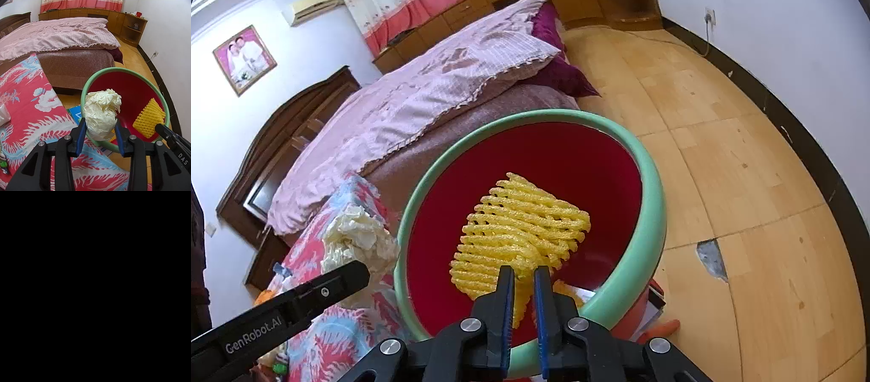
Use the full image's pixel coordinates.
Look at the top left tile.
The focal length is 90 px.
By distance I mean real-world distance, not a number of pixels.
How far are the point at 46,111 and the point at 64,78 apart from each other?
0.511m

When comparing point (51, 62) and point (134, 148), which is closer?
point (134, 148)

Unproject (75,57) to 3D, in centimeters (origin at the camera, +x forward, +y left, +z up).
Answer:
(50.2, 12.5, 23.0)

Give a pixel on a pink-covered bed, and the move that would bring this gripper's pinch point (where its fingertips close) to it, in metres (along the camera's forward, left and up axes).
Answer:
[51, 37], offset (0.361, 0.331, 0.454)

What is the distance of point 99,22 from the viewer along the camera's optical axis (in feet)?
3.152

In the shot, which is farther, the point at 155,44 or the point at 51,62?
the point at 155,44

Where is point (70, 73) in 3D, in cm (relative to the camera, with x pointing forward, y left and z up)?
(58.8, 17.4, 14.7)

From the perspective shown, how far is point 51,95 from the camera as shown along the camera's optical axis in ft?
0.571

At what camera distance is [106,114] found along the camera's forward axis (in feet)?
0.341

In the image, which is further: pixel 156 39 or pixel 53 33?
pixel 156 39

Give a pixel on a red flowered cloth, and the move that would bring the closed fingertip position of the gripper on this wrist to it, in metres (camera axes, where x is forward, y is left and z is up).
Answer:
(29, 105), offset (0.024, 0.149, 0.017)

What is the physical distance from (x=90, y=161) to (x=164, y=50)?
4.988 ft

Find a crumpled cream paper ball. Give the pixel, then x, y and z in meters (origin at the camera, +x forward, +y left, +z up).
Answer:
(101,113), at (0.105, -0.007, -0.021)

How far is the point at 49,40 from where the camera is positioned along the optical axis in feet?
1.600

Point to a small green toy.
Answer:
[2,160]

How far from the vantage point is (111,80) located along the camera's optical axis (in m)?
0.286

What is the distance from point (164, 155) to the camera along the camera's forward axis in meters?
0.045

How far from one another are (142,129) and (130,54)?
68.14 inches

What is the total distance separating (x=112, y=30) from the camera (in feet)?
6.719

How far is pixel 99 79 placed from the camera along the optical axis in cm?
25.3

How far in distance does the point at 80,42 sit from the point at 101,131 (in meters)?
0.545
